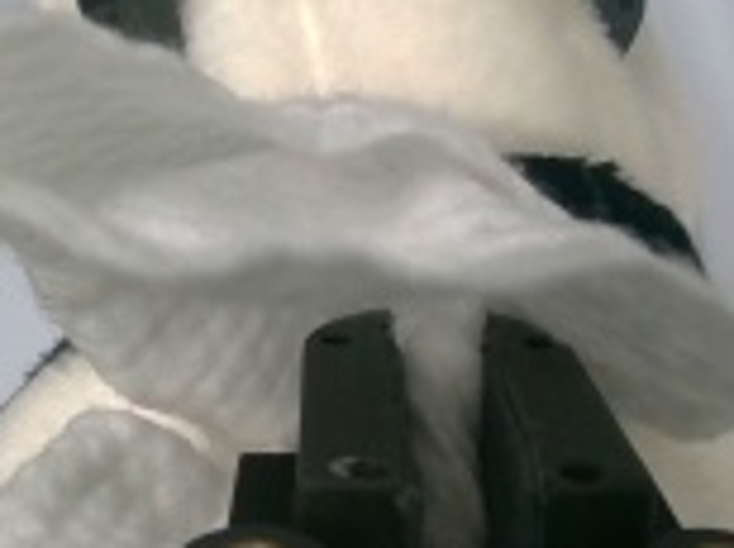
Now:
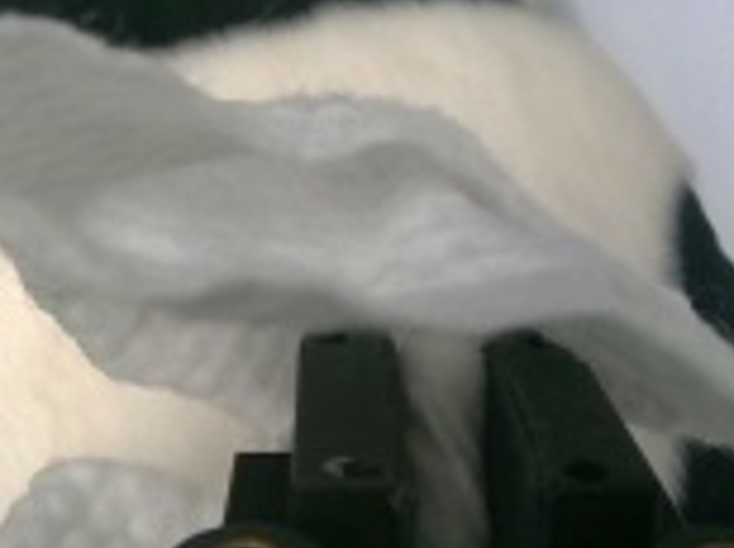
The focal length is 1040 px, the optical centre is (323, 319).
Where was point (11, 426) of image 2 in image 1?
out of view
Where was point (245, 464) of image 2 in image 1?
on the gripper
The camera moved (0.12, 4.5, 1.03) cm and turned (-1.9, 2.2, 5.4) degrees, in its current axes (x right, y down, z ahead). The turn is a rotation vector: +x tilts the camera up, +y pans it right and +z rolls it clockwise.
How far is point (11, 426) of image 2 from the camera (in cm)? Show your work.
Same point in image 1: out of view, so can't triangulate
Estimated depth: about 11.3 cm
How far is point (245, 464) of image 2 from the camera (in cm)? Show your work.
Same point in image 1: it moves with the camera, so can't triangulate
Estimated depth: about 9.0 cm
